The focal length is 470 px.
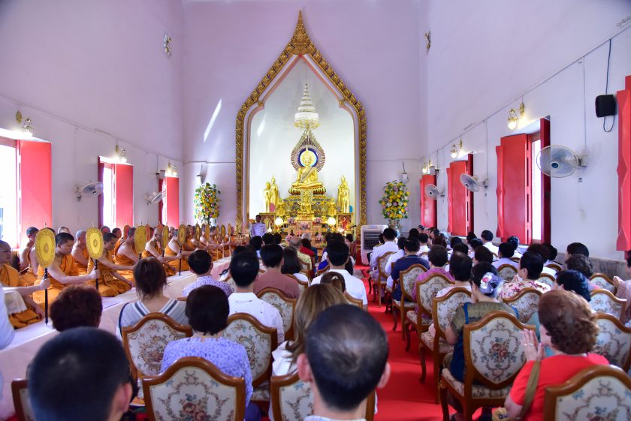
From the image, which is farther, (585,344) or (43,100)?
(43,100)

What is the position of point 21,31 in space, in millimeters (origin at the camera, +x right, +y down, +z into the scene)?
(-4244, -2591, 6742)

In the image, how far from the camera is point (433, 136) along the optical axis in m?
12.3

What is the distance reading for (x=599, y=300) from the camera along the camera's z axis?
10.2 feet

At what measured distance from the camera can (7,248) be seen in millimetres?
4289

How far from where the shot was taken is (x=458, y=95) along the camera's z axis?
32.5 ft

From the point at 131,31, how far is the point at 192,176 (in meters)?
4.66

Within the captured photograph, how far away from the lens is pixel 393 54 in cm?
1373

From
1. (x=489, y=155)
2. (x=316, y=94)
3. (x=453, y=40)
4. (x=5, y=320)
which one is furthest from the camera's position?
(x=316, y=94)

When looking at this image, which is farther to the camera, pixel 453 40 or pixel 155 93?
pixel 155 93

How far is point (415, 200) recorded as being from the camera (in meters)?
13.8

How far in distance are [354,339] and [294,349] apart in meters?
0.88

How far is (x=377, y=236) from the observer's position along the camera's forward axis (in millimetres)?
11461

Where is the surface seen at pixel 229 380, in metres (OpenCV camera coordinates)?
(-0.34, 0.68, 1.86)

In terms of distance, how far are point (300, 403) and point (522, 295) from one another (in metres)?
2.03

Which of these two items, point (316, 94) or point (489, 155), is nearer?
point (489, 155)

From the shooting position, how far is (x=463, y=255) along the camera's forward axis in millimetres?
3521

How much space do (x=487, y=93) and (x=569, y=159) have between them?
3490 millimetres

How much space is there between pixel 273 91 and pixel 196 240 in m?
6.93

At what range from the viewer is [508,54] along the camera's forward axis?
283 inches

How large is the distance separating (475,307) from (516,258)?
10.3 feet

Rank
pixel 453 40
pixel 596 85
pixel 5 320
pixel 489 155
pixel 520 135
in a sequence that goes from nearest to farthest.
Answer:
pixel 5 320, pixel 596 85, pixel 520 135, pixel 489 155, pixel 453 40

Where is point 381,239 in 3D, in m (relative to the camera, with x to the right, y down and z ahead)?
(1.29, 0.57, 9.08)
